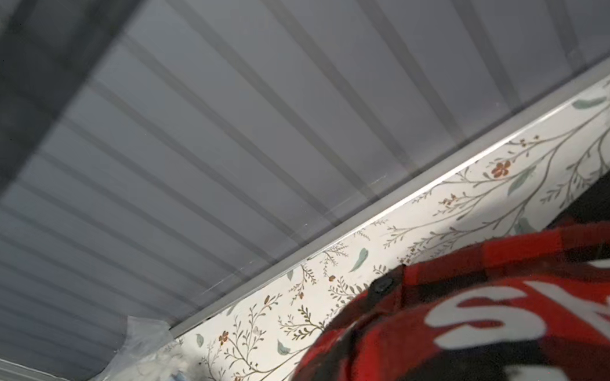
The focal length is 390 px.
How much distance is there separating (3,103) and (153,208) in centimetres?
16.1

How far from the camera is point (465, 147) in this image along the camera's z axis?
36.8 cm

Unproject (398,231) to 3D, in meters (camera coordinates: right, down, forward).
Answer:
(0.091, 0.037, 0.369)

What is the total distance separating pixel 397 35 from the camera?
0.33 metres

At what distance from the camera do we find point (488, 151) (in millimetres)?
342

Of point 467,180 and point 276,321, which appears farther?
point 276,321

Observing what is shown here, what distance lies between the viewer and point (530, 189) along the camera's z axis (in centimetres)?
29.1

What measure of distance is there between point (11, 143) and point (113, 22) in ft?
0.60

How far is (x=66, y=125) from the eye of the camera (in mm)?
406

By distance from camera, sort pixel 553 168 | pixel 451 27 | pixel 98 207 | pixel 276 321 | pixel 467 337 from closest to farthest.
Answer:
1. pixel 467 337
2. pixel 553 168
3. pixel 451 27
4. pixel 276 321
5. pixel 98 207

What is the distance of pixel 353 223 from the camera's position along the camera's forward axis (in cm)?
42.7

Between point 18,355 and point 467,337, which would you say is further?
point 18,355

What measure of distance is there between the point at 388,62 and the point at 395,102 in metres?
0.04

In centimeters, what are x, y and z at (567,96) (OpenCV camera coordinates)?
(21.8, -7.2, 31.4)

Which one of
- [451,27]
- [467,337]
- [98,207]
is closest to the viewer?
[467,337]

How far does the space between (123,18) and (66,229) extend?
280 mm

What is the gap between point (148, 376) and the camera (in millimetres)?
568

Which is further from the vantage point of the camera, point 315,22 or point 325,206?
point 325,206

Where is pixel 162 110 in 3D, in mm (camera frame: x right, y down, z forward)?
(-133, -69, 390)

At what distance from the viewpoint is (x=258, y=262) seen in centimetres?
52.0

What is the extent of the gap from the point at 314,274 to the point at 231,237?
13.0 cm

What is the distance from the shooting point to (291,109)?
38.0 centimetres

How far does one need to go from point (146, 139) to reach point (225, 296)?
0.756ft
